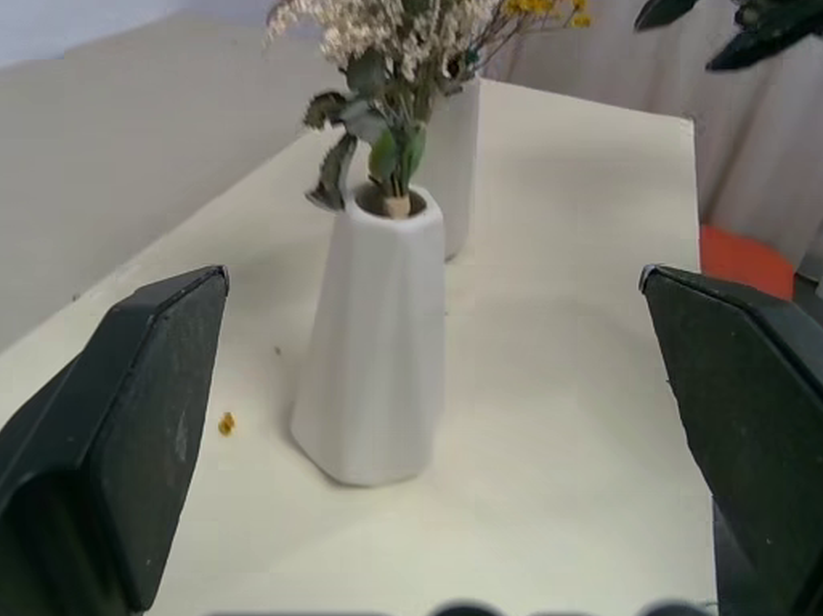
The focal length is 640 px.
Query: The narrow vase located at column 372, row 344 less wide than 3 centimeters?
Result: no
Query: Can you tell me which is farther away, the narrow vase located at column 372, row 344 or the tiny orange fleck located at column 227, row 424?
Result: the tiny orange fleck
